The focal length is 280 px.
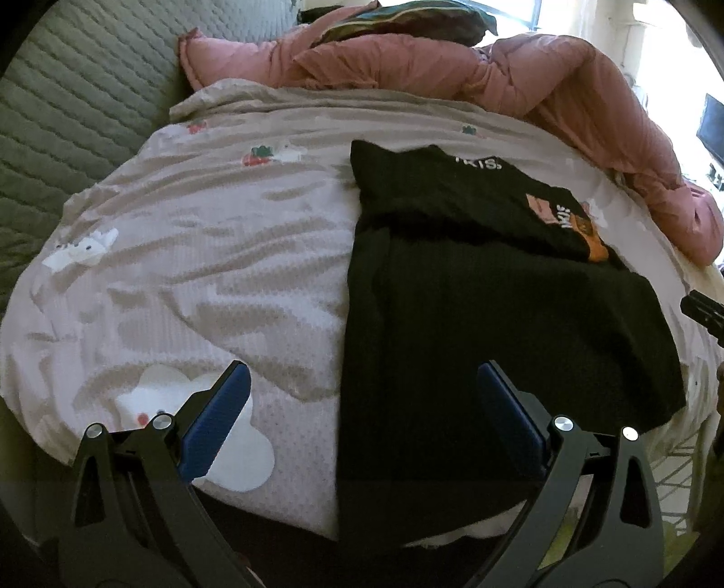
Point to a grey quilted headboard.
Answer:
[68, 99]

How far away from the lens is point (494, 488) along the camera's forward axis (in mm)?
117

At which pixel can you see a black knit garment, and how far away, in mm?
[489, 326], 184 mm

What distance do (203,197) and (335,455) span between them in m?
0.312

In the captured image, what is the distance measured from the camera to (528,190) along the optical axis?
36.2 cm

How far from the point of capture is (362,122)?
18.68 inches

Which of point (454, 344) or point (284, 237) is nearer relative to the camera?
point (454, 344)

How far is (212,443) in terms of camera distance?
0.237ft

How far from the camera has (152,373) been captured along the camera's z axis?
129 millimetres

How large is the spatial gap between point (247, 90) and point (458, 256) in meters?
0.606

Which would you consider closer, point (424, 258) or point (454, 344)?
point (454, 344)

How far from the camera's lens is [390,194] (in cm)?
28.9

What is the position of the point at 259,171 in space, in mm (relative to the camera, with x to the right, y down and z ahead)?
(-133, -154, 327)

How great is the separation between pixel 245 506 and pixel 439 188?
33.6 cm

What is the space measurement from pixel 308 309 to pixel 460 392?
109 mm

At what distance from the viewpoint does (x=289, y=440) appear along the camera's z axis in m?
0.130

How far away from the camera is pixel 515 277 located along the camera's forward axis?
0.700ft

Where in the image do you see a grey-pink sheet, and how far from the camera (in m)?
(203,271), 0.205 m

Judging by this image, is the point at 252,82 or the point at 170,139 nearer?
the point at 170,139

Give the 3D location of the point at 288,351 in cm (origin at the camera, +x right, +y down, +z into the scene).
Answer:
(-4.2, 3.7, 15.5)
